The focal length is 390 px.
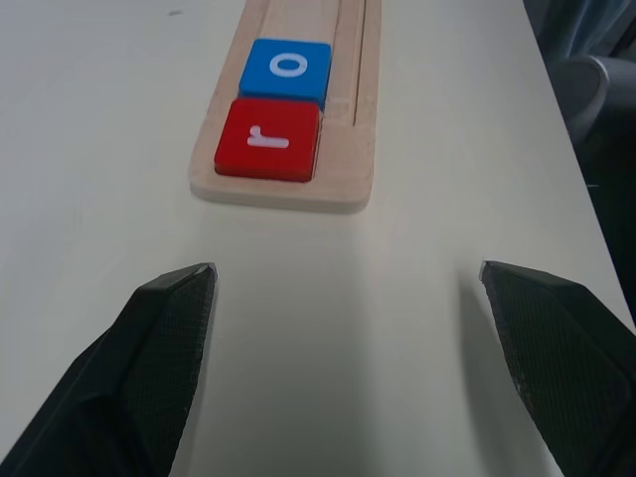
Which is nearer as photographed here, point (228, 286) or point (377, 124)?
point (228, 286)

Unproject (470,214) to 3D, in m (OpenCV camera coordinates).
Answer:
(0.048, -0.009, 0.123)

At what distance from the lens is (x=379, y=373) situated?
9.9cm

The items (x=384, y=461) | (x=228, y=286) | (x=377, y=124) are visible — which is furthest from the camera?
(x=377, y=124)

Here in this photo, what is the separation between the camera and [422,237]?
11.9 centimetres

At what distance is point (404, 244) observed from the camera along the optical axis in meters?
0.117

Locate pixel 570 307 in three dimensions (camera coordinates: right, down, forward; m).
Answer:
(0.045, 0.012, 0.070)

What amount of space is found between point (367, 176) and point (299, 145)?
23mm

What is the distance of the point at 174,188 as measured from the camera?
0.417ft

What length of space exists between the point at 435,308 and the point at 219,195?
72 millimetres

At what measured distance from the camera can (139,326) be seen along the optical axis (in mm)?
68

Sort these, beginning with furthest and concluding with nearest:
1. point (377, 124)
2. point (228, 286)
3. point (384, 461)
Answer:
point (377, 124), point (228, 286), point (384, 461)

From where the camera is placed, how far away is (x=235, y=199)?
0.122m

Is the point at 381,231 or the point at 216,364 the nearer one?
the point at 216,364

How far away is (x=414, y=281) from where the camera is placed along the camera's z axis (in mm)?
112

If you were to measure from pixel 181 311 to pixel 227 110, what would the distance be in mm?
81

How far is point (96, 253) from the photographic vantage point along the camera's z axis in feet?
0.378

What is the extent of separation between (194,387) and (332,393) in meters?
0.033

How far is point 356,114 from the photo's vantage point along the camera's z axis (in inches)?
5.31

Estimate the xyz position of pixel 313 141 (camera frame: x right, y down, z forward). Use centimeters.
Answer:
(-0.2, -3.2, 12.3)

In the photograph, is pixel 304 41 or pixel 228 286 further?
pixel 304 41

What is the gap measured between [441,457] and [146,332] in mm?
71
